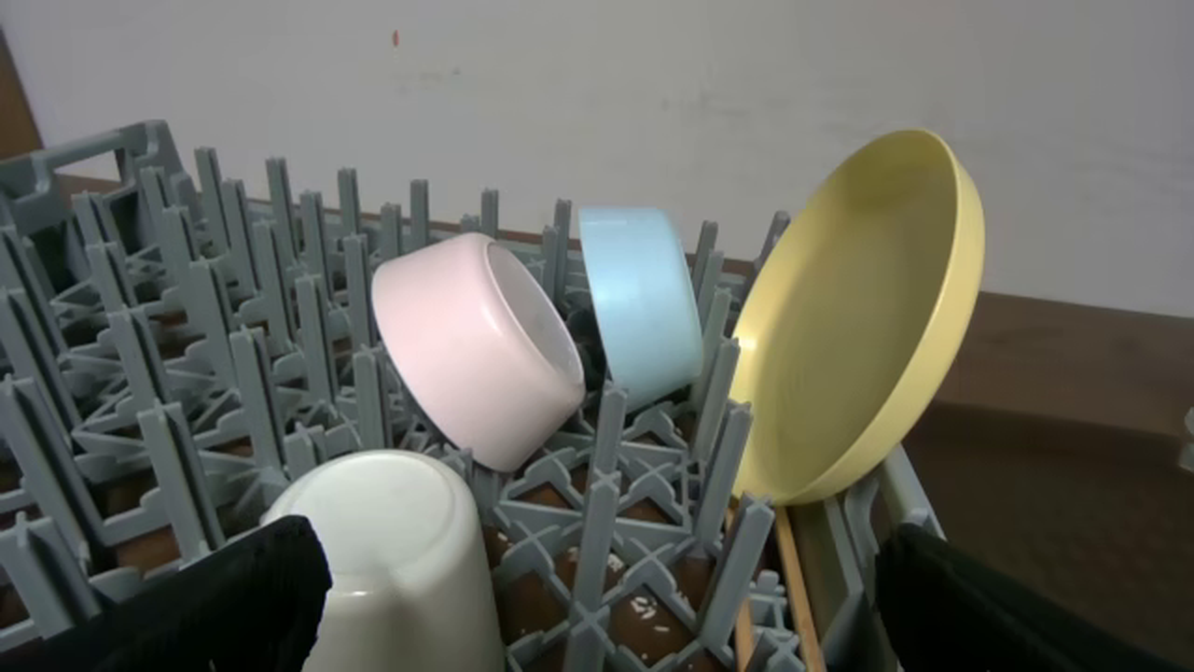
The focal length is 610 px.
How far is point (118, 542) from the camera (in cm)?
26.0
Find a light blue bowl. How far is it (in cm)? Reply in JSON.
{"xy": [637, 267], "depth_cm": 28.9}
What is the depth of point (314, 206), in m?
0.426
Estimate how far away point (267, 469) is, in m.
0.289
